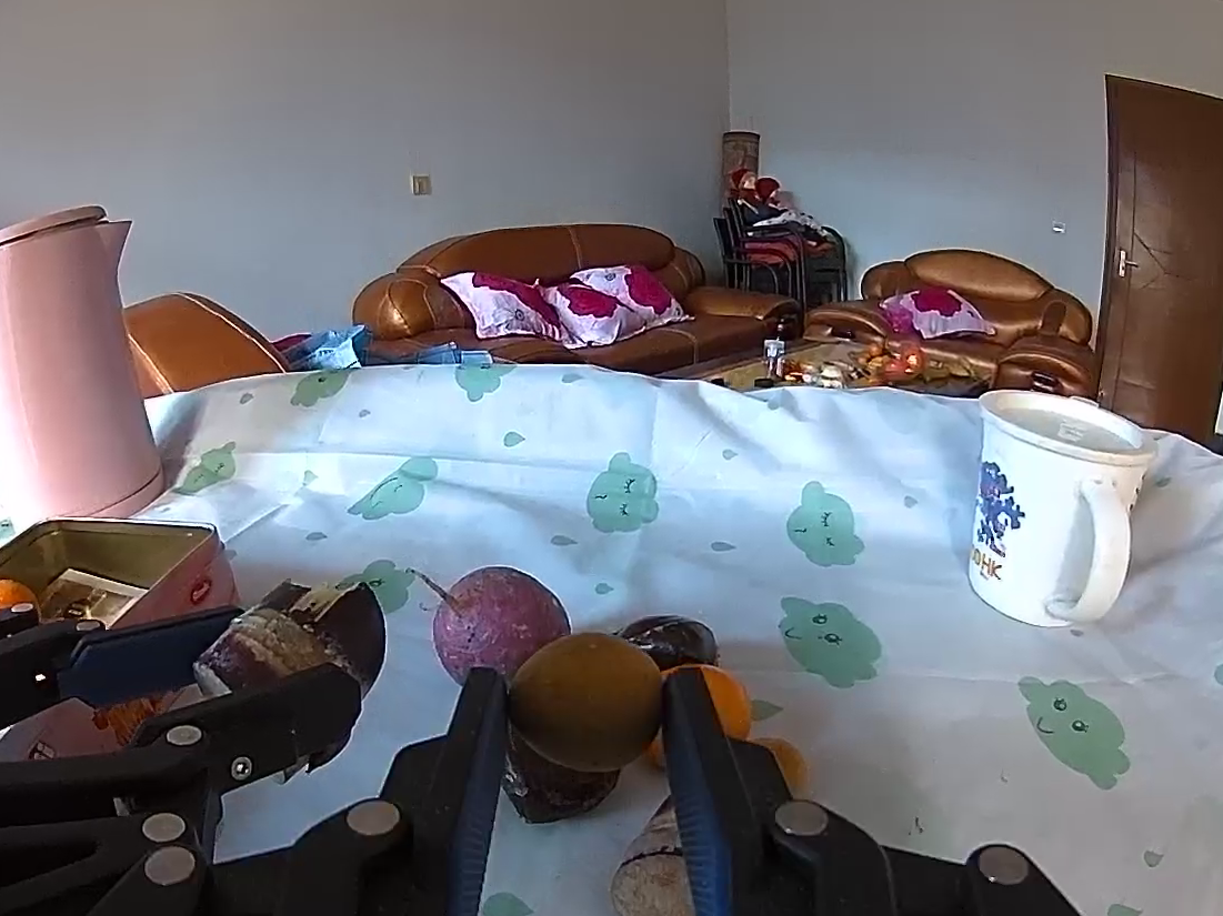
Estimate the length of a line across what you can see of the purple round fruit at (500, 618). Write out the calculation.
Actual span ≈ 4.7 cm
Edges: (438, 655), (550, 590)
Span in the image = √((550 − 438)² + (655 − 590)²) = 129 px
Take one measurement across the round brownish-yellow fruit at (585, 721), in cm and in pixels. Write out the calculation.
Actual span ≈ 2.5 cm
Edges: (585, 633), (585, 771)
Span in the image = 771 − 633 = 138 px
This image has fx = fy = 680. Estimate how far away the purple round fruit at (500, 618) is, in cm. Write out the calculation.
Distance from the camera = focal length × actual span / span in the image = 680 × 4.7 / 129 = 24.8 cm
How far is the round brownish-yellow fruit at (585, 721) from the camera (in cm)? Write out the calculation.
Distance from the camera = focal length × actual span / span in the image = 680 × 2.5 / 138 = 12.3 cm
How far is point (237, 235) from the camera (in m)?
2.254
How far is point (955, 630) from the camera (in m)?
0.280
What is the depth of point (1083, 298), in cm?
299.0
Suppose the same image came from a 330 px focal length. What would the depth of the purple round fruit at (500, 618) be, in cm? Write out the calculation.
Distance from the camera = focal length × actual span / span in the image = 330 × 4.7 / 129 = 12.0 cm
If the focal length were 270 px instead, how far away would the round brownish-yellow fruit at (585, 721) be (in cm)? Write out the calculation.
Distance from the camera = focal length × actual span / span in the image = 270 × 2.5 / 138 = 4.9 cm
